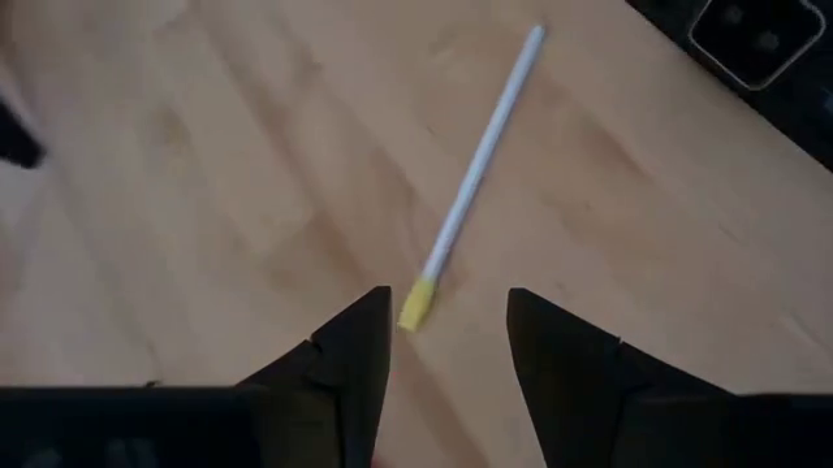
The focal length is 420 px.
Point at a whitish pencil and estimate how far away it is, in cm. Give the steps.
Location: (475, 169)
Edges: (406, 330), (545, 29)
Span in pixels = √((545 - 406)² + (330 - 29)²) = 332 px
Actual span ≈ 18.0 cm
Depth = focal length × actual span / span in pixels = 420 × 18.0 / 332 = 22.8 cm
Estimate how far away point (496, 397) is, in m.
0.195
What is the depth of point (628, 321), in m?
0.192
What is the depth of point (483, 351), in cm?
20.1
